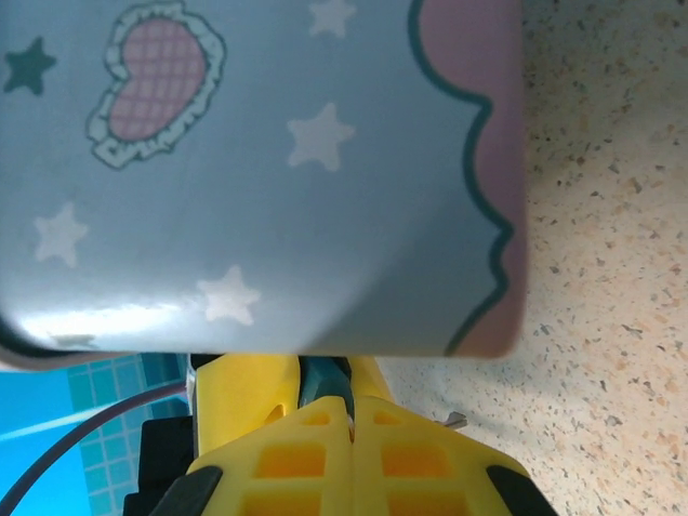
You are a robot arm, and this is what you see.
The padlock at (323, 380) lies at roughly 10 centimeters from the camera.
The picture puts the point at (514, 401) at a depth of 20 centimeters.
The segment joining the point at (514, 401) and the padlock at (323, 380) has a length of 13 centimeters.
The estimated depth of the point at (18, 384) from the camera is 64 centimeters.
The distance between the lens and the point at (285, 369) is 10 centimeters.
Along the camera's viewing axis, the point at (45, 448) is 64 centimeters out.
